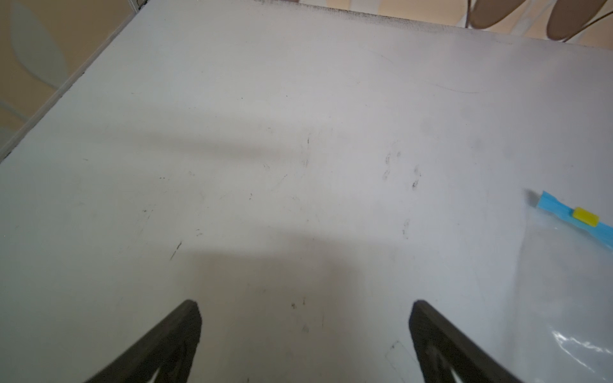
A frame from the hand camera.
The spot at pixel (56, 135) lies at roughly 17.4 centimetres from the camera.
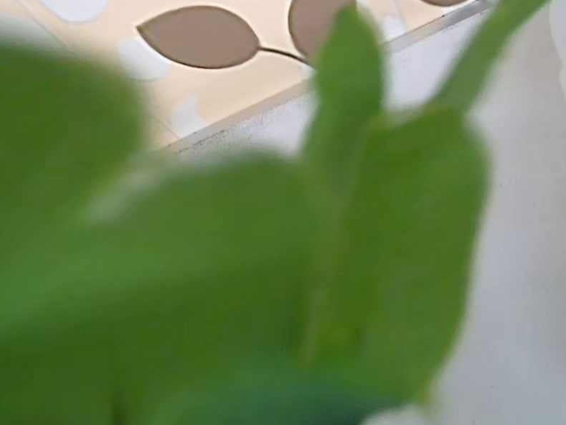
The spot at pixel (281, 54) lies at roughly 48.3 centimetres from the camera.
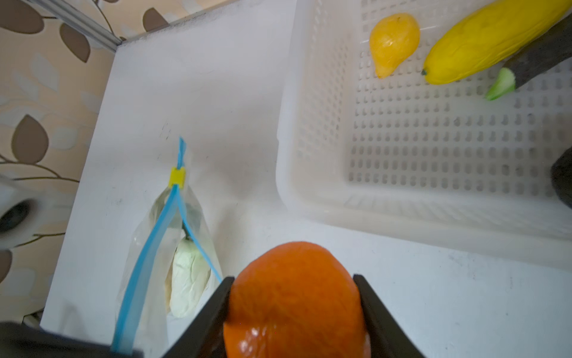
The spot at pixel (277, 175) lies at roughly 17.3 centimetres from the camera.
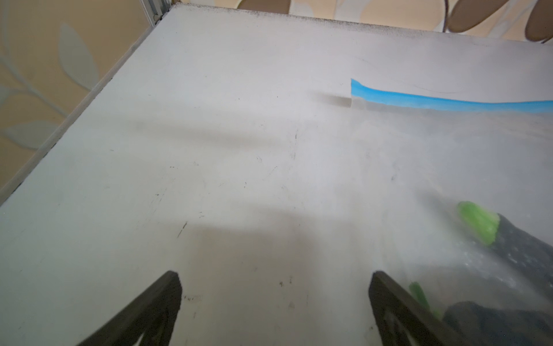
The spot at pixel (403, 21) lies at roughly 33.4 centimetres from the camera.
